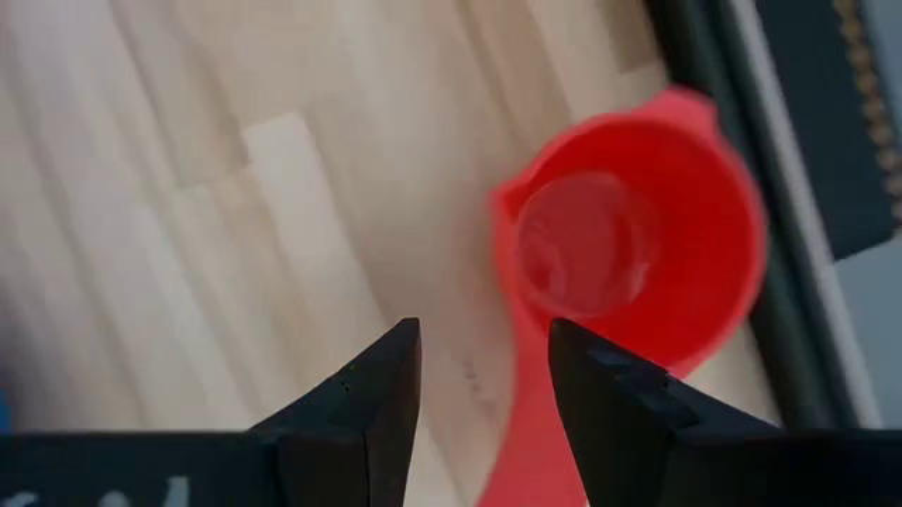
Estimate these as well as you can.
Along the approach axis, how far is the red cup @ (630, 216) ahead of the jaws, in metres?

0.071 metres

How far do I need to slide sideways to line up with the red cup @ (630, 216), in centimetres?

5.9 centimetres to the right

